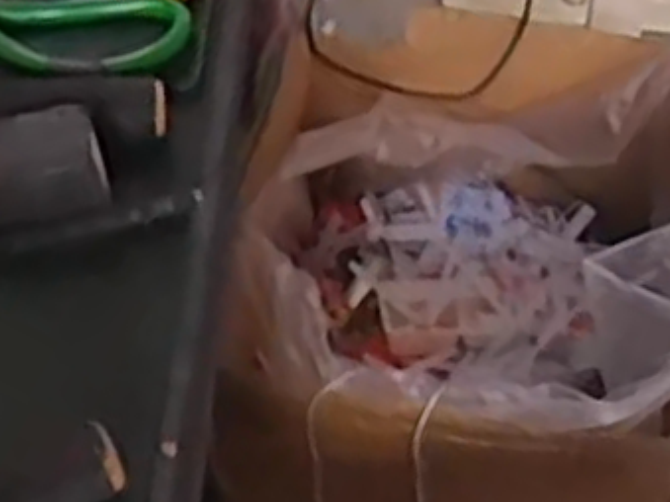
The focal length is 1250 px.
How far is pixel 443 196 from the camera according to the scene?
1.178 metres

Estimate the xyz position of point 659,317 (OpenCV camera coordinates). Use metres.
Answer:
(0.215, 0.043, 0.811)

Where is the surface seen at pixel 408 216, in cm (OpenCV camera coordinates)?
(6.9, -3.2, 116.8)

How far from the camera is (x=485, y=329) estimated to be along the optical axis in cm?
106.9

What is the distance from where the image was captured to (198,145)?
554mm

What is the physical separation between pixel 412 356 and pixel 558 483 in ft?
0.771

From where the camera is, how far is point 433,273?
44.47 inches

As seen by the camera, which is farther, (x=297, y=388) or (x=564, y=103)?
(x=564, y=103)

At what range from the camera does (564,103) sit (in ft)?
3.511

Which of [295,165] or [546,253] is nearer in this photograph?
[295,165]

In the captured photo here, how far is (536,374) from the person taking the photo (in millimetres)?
1045

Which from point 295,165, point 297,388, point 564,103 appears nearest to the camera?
point 297,388

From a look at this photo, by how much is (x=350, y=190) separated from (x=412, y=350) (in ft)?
0.682

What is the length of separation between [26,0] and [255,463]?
47.6 cm

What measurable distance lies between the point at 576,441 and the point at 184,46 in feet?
1.281

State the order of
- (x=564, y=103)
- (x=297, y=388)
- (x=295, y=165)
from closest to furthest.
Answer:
1. (x=297, y=388)
2. (x=295, y=165)
3. (x=564, y=103)

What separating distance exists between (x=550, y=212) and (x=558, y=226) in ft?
0.051

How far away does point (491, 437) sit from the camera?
81.8 cm

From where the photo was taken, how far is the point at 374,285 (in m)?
1.108

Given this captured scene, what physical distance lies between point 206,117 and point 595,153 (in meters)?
0.571

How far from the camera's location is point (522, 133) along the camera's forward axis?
1.082m

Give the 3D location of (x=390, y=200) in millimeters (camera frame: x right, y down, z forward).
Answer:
(53, -47, 1177)
